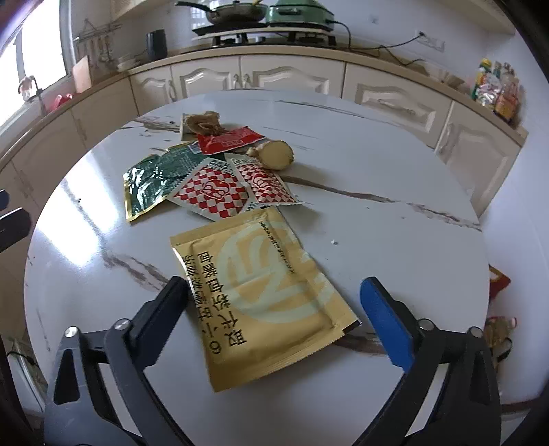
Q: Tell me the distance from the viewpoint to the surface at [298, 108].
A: Roughly 32.2 centimeters
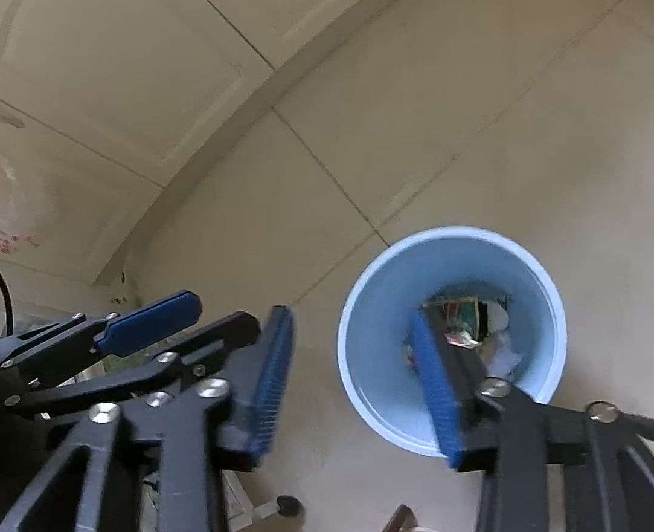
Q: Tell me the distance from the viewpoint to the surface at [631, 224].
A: Roughly 48.0 centimeters
